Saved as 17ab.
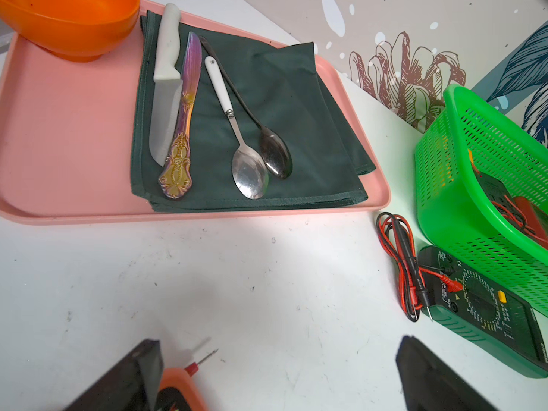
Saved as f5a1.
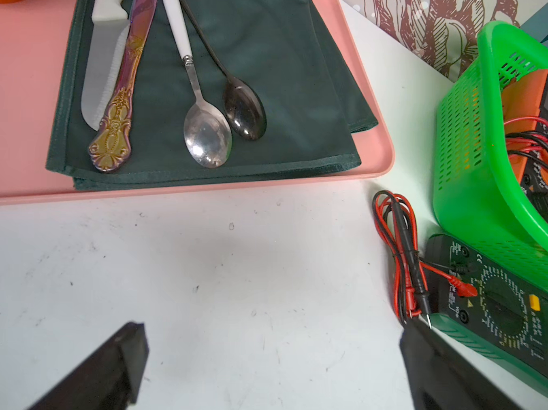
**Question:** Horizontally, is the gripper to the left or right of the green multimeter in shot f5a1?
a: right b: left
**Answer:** b

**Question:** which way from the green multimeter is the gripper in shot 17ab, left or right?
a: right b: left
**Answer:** b

